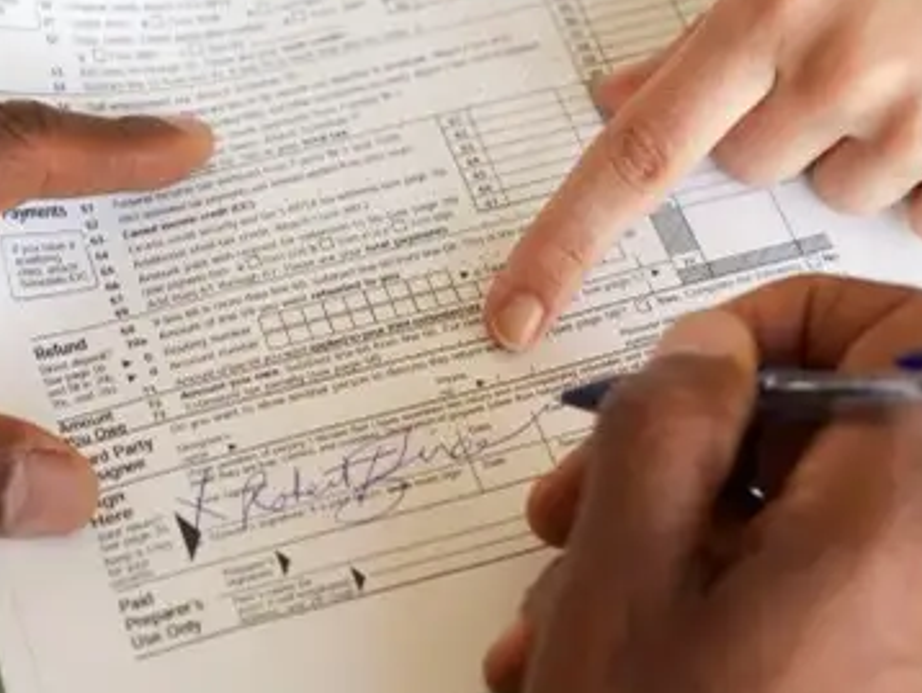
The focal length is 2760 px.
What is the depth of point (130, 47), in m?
0.654
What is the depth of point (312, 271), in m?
0.624
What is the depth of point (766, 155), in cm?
63.3
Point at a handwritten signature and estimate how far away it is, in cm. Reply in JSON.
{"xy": [343, 477], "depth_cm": 59.7}
